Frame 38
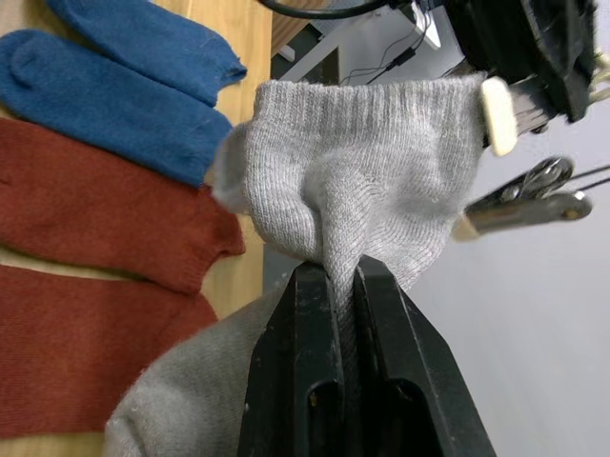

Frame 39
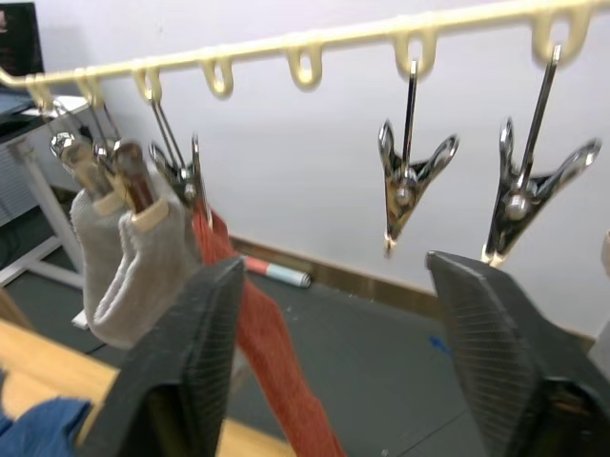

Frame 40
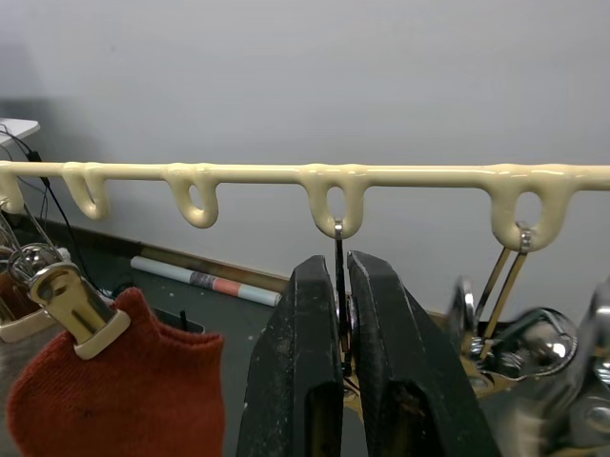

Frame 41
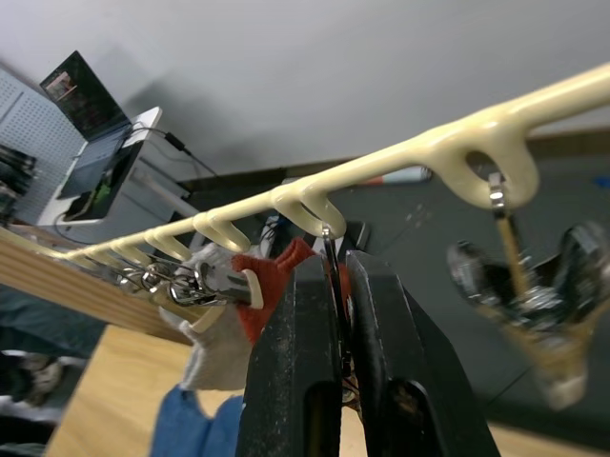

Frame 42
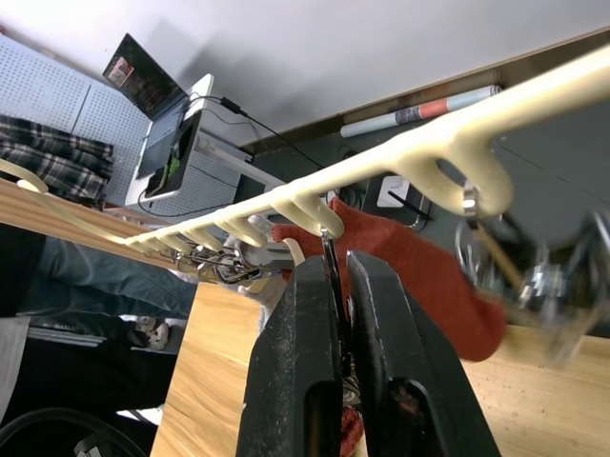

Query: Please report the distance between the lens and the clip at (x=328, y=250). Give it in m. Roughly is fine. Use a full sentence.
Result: In camera coordinates, the clip at (x=328, y=250) has a depth of 0.09m.
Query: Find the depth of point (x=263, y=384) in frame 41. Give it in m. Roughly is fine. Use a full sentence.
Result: Relative to the camera, point (x=263, y=384) in frame 41 sits at a depth of 0.06m.
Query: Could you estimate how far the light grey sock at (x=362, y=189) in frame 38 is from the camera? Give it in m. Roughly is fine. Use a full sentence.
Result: Relative to the camera, the light grey sock at (x=362, y=189) in frame 38 sits at a depth of 0.10m.
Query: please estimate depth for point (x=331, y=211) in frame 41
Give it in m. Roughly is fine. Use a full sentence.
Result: Relative to the camera, point (x=331, y=211) in frame 41 sits at a depth of 0.11m.
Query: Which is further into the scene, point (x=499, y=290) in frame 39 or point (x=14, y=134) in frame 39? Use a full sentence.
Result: Comparing point (x=14, y=134) in frame 39 and point (x=499, y=290) in frame 39, the more distant object is point (x=14, y=134) in frame 39.
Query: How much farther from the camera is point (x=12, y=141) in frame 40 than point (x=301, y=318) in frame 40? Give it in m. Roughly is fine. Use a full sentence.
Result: Taking point (x=301, y=318) in frame 40 as the reference, point (x=12, y=141) in frame 40 is farther away by 0.76m.
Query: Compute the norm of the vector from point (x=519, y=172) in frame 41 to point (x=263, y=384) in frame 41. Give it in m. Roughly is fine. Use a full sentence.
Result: A string stretched from point (x=519, y=172) in frame 41 to point (x=263, y=384) in frame 41 would measure 0.07m.
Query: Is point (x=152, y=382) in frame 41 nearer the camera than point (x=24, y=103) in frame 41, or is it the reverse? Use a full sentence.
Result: Of point (x=152, y=382) in frame 41 and point (x=24, y=103) in frame 41, nearest the camera position is point (x=152, y=382) in frame 41.
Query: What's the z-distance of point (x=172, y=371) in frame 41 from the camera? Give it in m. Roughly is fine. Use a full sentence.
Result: Point (x=172, y=371) in frame 41 is at a depth of 0.46m.
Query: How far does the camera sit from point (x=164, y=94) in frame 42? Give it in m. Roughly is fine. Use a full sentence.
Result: The distance from the camera to point (x=164, y=94) in frame 42 comes out to 1.23m.
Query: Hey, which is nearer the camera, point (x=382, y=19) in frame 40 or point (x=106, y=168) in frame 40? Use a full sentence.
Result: Of point (x=382, y=19) in frame 40 and point (x=106, y=168) in frame 40, the camera is closer to point (x=106, y=168) in frame 40.
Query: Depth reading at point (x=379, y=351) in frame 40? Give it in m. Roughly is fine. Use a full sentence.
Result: Relative to the camera, point (x=379, y=351) in frame 40 sits at a depth of 0.07m.
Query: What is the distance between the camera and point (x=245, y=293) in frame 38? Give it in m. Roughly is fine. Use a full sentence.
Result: Along the camera's viewing axis, point (x=245, y=293) in frame 38 is 0.30m out.
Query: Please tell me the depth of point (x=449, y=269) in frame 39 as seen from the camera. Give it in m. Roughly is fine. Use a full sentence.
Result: The distance from the camera to point (x=449, y=269) in frame 39 is 0.09m.
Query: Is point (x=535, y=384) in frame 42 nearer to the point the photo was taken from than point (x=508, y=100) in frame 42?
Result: No.
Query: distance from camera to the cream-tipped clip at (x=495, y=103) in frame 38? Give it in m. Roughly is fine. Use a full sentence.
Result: Looking through the camera, the cream-tipped clip at (x=495, y=103) in frame 38 is about 0.11m away.
